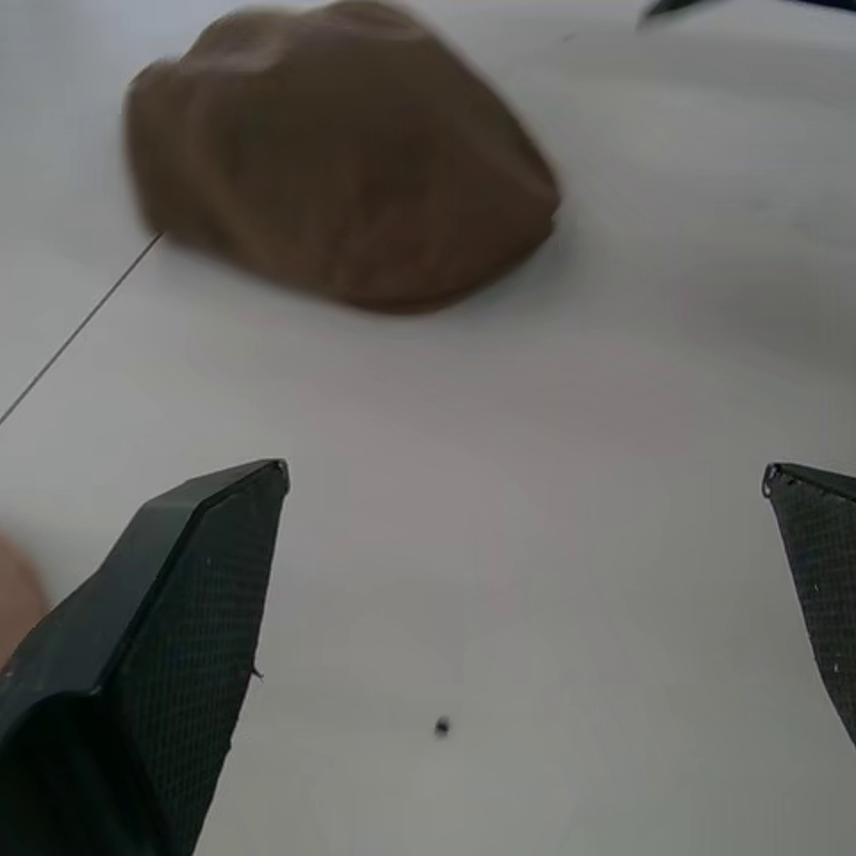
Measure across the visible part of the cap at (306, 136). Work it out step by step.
Physical span ≈ 23.9 cm
Edge pixels: (130, 86), (557, 208)
Span in pixels = √((557 − 130)² + (208 − 86)²) = 444 px
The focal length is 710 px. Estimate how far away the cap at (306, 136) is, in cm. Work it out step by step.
Depth = focal length × physical span ÷ span in pixels = 710 × 23.9 ÷ 444 = 38.2 cm
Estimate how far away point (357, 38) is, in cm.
36.1
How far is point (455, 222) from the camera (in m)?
0.35
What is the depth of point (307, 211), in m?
0.35
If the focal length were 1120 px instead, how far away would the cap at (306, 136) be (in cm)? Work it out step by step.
Depth = focal length × physical span ÷ span in pixels = 1120 × 23.9 ÷ 444 = 60.3 cm
